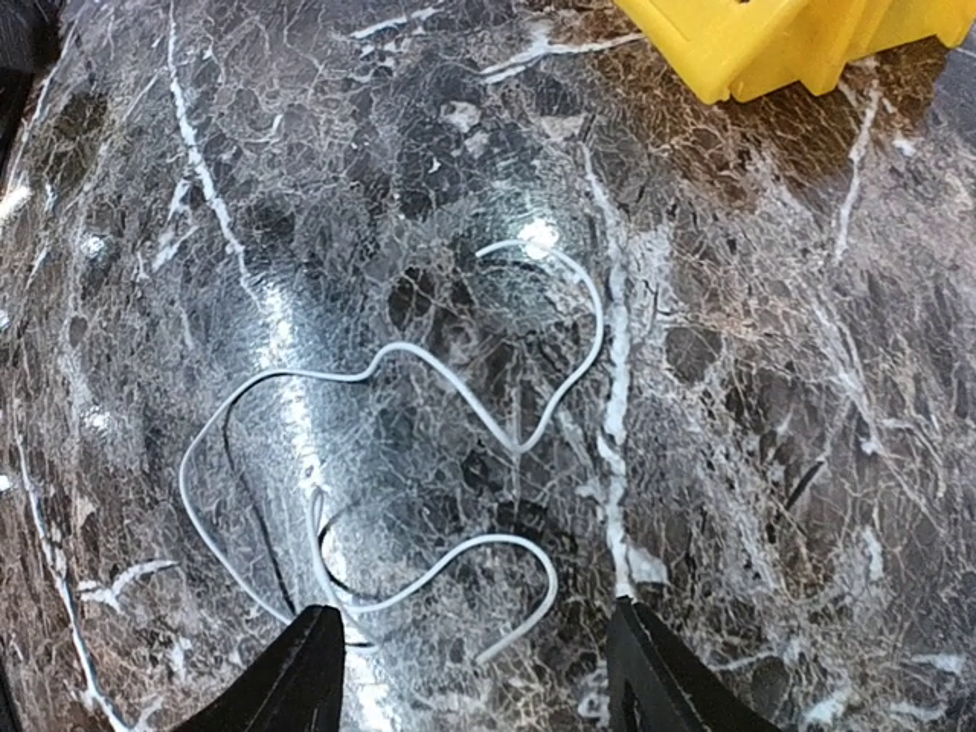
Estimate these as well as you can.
The sideways and vertical offset from the gripper's axis to the yellow bin at pixel (793,37) is nine centimetres right and twelve centimetres up.
The gripper's remaining advance to be level with the yellow bin at pixel (793,37) is seven centimetres.
